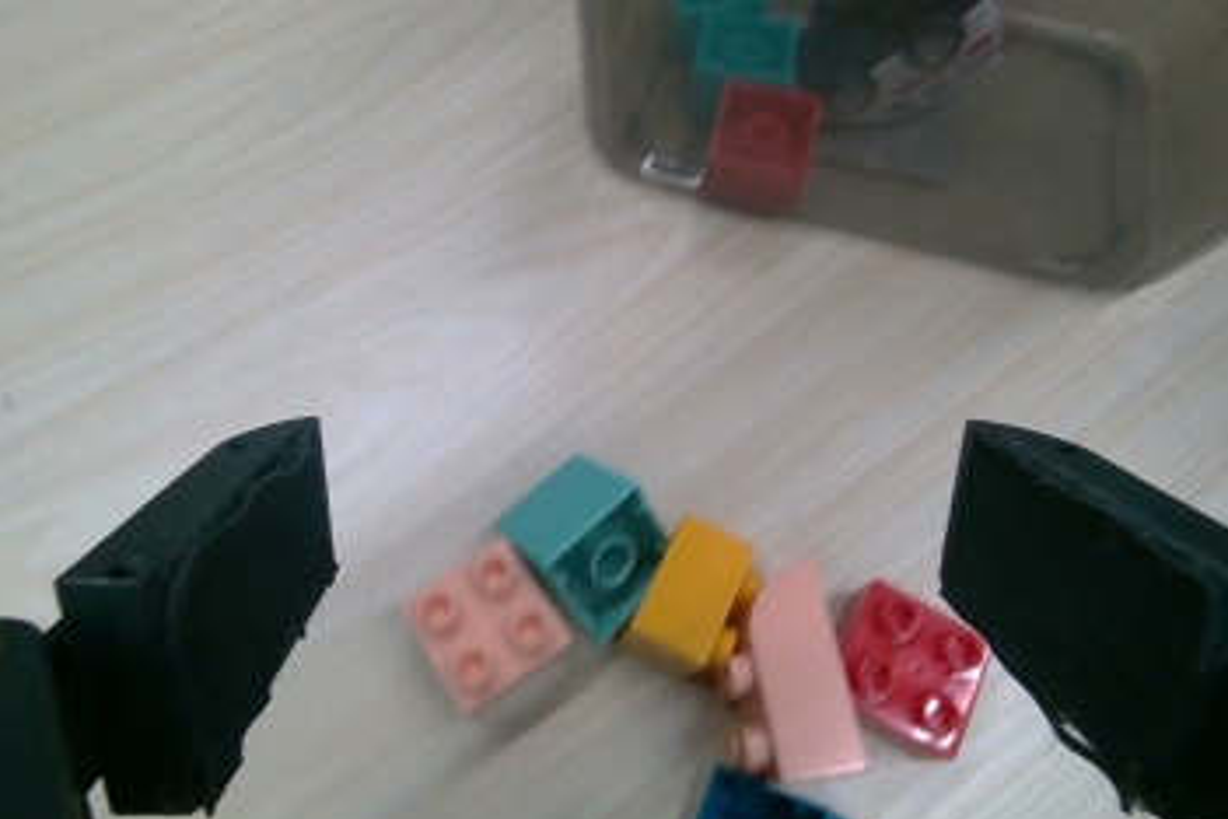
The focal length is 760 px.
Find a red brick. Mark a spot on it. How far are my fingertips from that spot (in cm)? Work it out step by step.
Where the fingertips would meet: at (634, 470), depth ≈ 11.4 cm
Red brick: at (764, 141), depth ≈ 22.8 cm
Forward = object depth - fingertip depth = 22.8 - 11.4 = 11.4 cm
Right of the fingertips ≈ 4.9 cm
Down from the fingertips ≈ -9.1 cm
Distance = √(forward² + right² + down²) = √(11.4² + 4.9² + (-9.1)²) = 15.4 cm
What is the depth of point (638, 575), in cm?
20.3
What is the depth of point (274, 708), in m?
0.197
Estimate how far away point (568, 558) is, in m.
0.194
